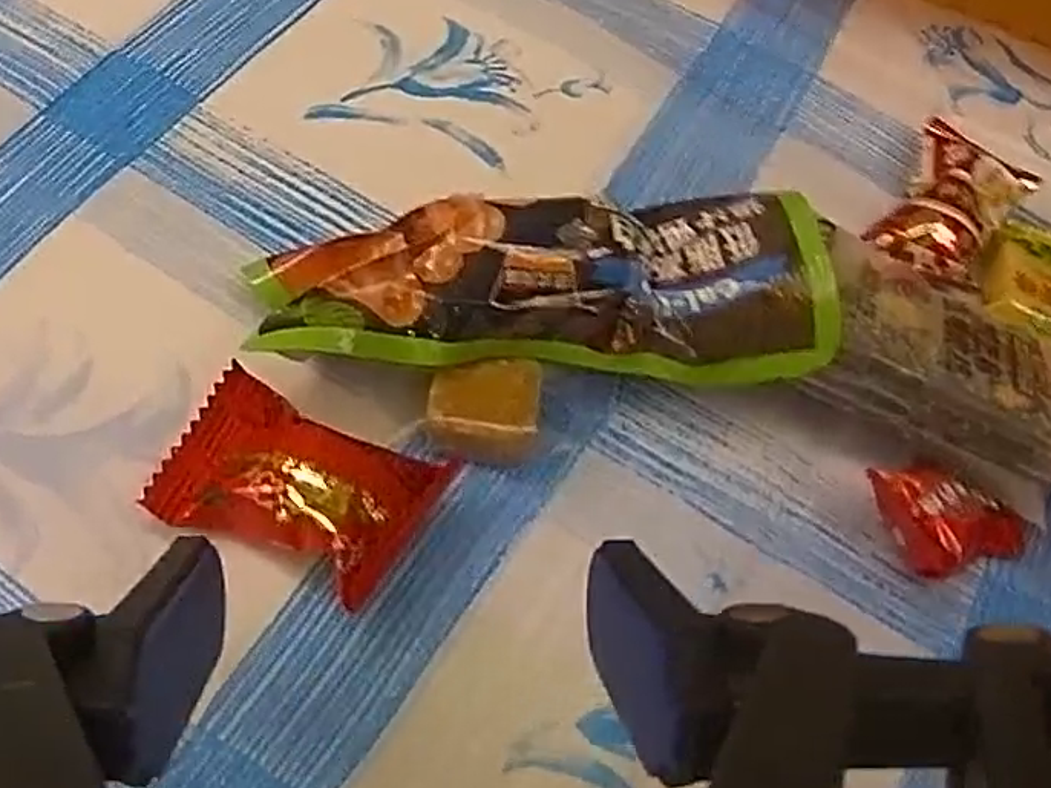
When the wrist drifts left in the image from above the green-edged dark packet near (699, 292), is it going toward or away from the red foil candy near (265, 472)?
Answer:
toward
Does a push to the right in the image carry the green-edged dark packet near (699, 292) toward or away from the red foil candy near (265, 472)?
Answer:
away from
